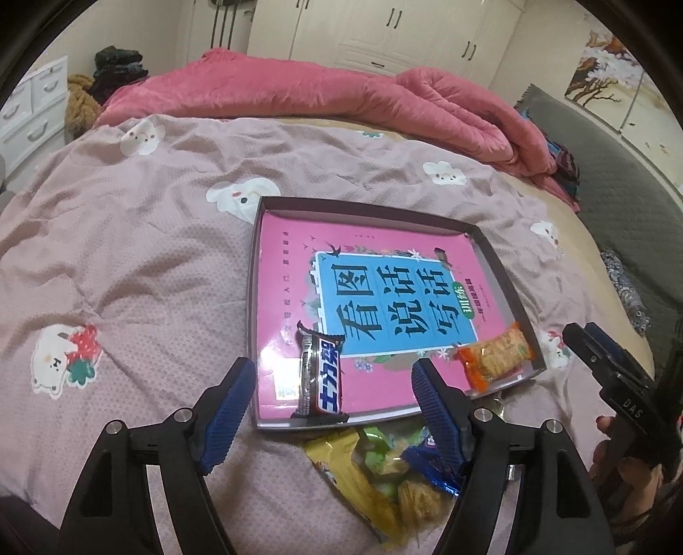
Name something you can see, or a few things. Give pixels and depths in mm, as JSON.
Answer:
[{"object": "pink book", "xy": [384, 299], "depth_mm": 256}, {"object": "mauve cover", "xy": [128, 256], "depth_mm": 194}, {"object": "shallow dark box", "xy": [254, 299], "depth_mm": 208}, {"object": "orange cracker pack", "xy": [495, 357], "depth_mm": 218}]

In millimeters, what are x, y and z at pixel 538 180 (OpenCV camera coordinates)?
(964, -536, 899)

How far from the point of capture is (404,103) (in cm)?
56.2

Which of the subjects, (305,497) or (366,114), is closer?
(305,497)

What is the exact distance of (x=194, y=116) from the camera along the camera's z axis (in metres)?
0.40

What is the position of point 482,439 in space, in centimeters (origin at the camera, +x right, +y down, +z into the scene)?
(4.4, 4.4, 6.1)

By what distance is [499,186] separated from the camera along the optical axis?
50.8 cm

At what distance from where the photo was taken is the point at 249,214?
271mm

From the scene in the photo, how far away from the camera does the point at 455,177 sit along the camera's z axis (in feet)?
1.48

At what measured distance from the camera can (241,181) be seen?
0.30 metres

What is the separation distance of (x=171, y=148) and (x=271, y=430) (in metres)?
0.42

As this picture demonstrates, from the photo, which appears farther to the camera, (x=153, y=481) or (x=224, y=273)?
(x=224, y=273)

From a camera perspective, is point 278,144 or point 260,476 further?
point 278,144

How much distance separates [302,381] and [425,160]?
0.46 m

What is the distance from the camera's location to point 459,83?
2.154ft

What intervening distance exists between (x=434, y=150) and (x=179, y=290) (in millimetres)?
522

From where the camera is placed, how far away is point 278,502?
133 mm

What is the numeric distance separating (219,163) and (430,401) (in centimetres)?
36.6
